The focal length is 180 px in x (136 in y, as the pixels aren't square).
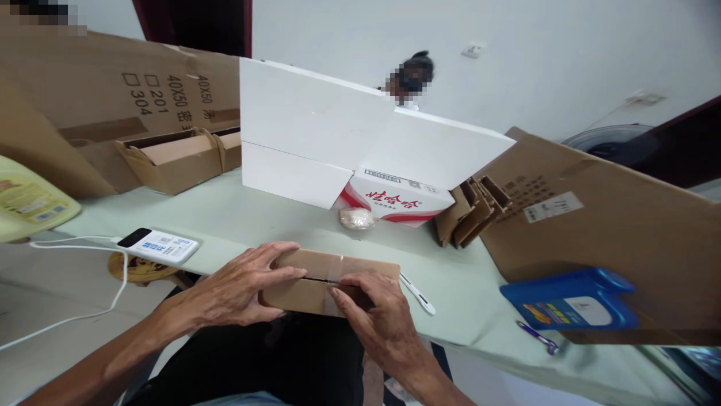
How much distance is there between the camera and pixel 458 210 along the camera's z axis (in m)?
0.625

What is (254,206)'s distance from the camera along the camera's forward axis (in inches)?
20.66

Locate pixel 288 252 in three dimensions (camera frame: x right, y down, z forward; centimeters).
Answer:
(-11.3, 10.4, 27.0)

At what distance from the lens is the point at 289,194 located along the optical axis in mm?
610

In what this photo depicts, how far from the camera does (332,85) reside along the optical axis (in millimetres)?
358

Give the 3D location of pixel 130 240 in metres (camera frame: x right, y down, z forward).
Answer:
(-0.503, 0.112, 0.286)

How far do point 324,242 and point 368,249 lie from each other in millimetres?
144

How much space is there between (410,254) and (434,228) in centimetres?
19.4

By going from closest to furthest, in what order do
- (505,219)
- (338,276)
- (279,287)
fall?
1. (279,287)
2. (338,276)
3. (505,219)

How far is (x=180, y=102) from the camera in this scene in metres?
0.406

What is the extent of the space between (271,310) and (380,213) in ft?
1.767

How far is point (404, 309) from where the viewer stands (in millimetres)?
229

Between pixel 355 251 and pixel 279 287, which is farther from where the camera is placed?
pixel 355 251

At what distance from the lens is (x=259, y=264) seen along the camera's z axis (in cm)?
21.8

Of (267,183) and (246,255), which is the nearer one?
(246,255)

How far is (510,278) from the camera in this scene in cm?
72.4

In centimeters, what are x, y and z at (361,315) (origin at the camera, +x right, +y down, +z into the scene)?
(-0.1, 17.5, 22.2)

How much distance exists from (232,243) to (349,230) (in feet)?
1.187

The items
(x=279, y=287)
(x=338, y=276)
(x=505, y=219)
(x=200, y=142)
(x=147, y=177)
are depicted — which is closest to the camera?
(x=279, y=287)

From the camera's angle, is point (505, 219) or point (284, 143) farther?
point (505, 219)

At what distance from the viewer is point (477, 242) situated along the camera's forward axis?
0.833 m

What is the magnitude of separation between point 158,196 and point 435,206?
862mm

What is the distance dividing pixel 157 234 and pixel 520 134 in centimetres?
132.9
